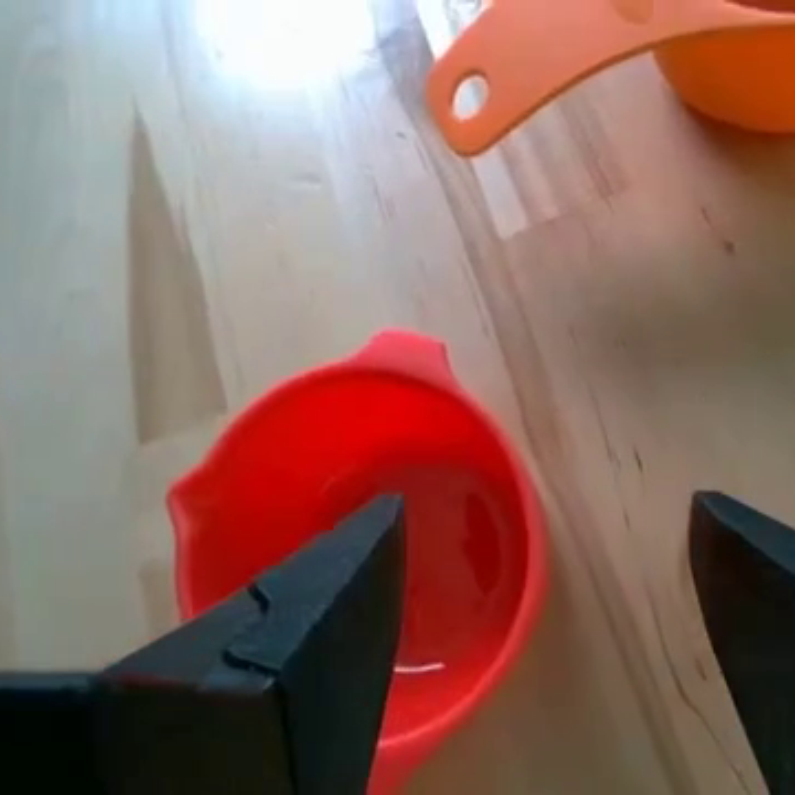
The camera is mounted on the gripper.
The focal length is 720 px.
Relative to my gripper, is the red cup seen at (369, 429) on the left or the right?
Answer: left
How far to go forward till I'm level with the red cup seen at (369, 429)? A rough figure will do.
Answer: 7 cm
